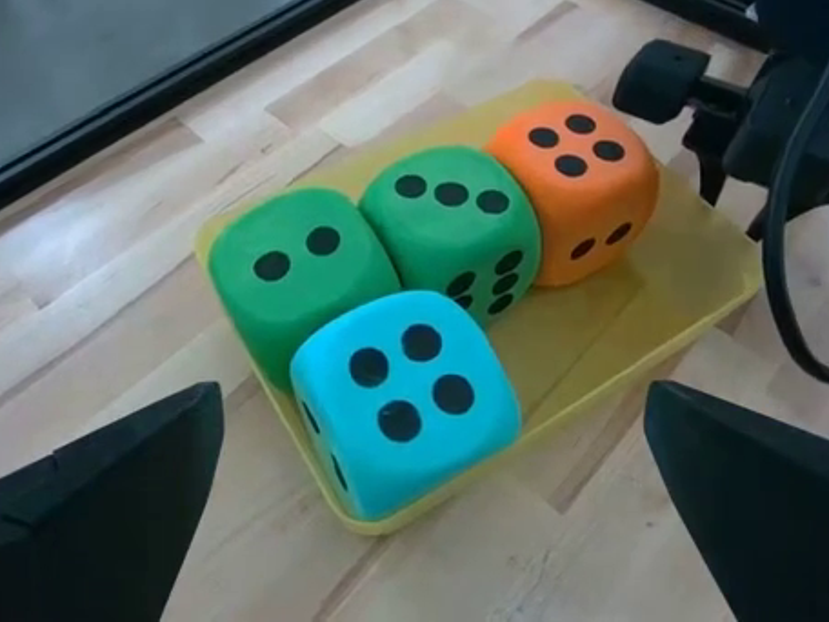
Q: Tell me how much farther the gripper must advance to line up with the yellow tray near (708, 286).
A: 25.2 centimetres forward.
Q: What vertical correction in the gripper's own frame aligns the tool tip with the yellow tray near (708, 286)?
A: Shift 6.2 centimetres down.
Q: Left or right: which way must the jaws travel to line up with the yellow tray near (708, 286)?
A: That's right.
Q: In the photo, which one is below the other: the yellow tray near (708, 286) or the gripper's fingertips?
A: The gripper's fingertips appear below the yellow tray near (708, 286) in the photo.
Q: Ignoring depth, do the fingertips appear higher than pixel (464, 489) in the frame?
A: Yes.
